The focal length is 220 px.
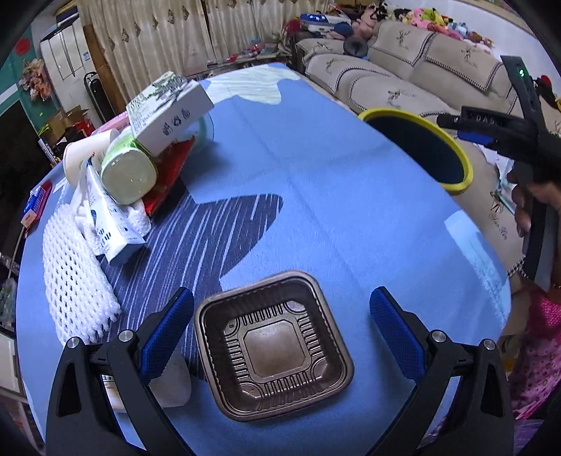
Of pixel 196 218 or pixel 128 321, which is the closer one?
pixel 128 321

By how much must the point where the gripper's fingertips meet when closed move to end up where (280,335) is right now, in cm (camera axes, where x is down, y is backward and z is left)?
(2.4, 1.8, -0.2)

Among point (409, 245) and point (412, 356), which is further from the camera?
point (409, 245)

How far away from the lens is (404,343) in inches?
2.69

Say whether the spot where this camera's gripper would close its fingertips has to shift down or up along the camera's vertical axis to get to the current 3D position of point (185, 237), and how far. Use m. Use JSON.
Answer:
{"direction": "up", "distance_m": 0.030}

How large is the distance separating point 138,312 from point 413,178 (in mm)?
289

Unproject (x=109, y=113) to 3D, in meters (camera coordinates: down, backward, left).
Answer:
(-1.251, -1.518, 1.795)

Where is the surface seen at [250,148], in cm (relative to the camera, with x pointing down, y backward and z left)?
(-9.2, -23.0, 3.0)

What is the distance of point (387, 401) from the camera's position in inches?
3.56

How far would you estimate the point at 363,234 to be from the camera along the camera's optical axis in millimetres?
170

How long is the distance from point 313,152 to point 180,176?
0.474 ft

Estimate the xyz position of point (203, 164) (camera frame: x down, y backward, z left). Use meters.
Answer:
(-0.070, -0.209, 0.078)

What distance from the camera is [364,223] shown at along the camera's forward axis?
176 millimetres

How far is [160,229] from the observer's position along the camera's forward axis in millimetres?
161

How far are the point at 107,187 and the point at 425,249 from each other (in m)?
0.275

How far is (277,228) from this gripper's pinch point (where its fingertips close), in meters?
0.050

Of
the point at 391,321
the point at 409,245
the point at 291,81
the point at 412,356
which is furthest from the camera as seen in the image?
the point at 291,81

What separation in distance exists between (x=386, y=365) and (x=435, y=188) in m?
0.195

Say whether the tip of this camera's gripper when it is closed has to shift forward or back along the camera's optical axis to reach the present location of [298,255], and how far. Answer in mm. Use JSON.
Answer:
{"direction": "forward", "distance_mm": 23}

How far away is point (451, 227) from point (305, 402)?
0.664ft

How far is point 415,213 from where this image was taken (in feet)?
0.588

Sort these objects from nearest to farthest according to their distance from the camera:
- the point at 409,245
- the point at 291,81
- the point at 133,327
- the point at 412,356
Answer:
1. the point at 412,356
2. the point at 133,327
3. the point at 409,245
4. the point at 291,81

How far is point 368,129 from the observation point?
0.832 feet

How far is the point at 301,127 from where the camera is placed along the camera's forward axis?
10.23 inches

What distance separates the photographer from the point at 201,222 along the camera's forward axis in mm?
165

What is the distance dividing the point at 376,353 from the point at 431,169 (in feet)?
1.435
